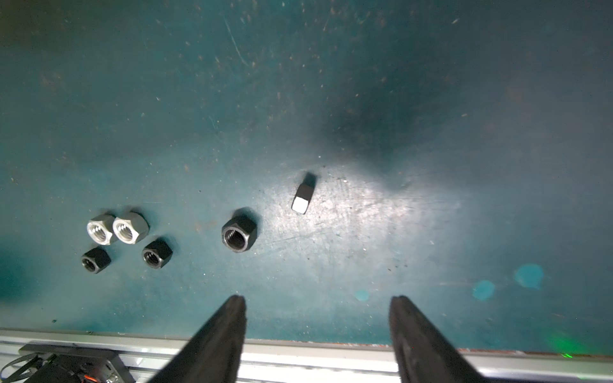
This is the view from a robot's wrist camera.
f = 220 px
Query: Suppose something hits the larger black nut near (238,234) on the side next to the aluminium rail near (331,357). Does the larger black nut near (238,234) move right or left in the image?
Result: left
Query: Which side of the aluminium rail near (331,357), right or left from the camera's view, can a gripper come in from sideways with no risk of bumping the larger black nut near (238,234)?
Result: right
